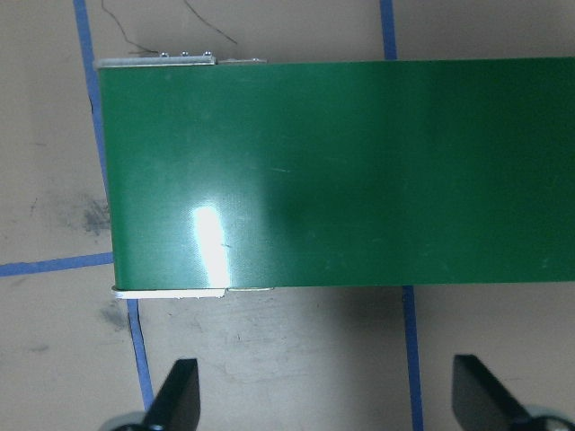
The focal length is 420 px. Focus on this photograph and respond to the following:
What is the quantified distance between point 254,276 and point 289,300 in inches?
3.38

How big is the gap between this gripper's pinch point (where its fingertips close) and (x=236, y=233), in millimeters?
141

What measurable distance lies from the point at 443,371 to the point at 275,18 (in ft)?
1.099

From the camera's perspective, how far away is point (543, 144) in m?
0.276

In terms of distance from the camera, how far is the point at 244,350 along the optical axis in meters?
0.370

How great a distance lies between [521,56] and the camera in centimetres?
33.3

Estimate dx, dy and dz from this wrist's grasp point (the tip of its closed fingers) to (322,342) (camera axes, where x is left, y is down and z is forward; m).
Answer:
(-0.016, 0.055, 0.208)

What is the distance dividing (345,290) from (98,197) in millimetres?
226

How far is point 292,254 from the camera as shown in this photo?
28.6cm

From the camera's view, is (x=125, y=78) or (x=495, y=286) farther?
(x=495, y=286)

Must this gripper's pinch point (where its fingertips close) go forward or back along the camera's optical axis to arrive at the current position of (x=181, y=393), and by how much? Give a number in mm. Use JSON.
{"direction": "back", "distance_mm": 37}

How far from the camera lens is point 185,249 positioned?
0.286 meters

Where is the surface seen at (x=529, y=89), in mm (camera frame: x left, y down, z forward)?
(-156, -82, 271)

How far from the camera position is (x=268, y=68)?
270mm

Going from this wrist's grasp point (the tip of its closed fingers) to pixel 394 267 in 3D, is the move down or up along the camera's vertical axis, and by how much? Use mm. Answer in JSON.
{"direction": "up", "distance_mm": 22}

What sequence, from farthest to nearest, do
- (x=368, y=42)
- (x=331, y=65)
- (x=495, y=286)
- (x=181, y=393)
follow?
1. (x=495, y=286)
2. (x=368, y=42)
3. (x=331, y=65)
4. (x=181, y=393)

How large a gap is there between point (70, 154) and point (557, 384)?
18.58 inches

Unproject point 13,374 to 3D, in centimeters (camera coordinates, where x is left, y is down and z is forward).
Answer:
(25.1, 14.5, 37.4)

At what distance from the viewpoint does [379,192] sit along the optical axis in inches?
11.04

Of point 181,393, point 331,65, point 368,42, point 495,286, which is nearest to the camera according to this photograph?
point 181,393

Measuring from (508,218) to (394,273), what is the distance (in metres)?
0.085

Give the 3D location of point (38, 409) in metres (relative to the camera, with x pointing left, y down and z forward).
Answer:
(0.232, 0.179, 0.378)

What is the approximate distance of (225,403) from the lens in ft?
1.237

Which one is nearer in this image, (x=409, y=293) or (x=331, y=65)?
(x=331, y=65)

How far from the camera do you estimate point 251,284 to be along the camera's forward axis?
28.8 centimetres

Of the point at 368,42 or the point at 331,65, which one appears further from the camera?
the point at 368,42

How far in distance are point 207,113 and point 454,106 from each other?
0.534 feet
